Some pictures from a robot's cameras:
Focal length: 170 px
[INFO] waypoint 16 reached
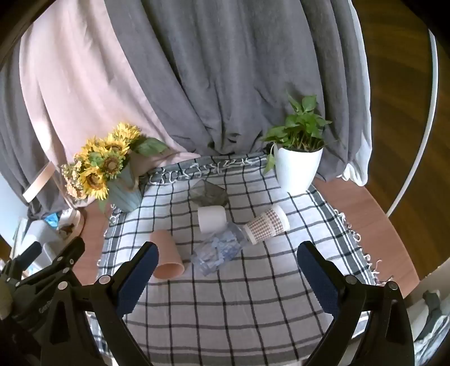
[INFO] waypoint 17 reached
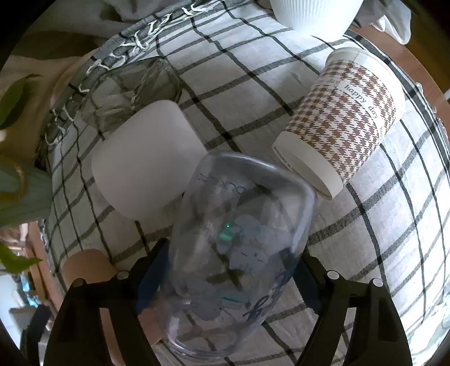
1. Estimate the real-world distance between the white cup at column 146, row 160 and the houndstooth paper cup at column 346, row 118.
0.111 meters
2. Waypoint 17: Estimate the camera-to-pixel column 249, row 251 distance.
0.076 meters
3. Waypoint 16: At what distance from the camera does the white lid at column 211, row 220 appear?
0.416 meters
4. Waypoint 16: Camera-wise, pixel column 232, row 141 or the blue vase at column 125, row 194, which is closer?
the blue vase at column 125, row 194
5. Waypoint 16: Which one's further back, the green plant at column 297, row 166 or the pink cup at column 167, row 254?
the green plant
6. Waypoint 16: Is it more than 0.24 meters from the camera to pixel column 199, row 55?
yep
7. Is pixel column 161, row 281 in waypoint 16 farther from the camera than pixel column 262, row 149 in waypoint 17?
yep
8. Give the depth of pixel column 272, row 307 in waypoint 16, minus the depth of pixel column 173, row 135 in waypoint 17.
0.203 meters
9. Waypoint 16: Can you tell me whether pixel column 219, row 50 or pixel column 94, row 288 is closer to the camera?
pixel column 94, row 288
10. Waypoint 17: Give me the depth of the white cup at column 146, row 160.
0.089 meters
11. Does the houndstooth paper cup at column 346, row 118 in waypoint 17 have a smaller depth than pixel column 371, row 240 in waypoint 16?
yep
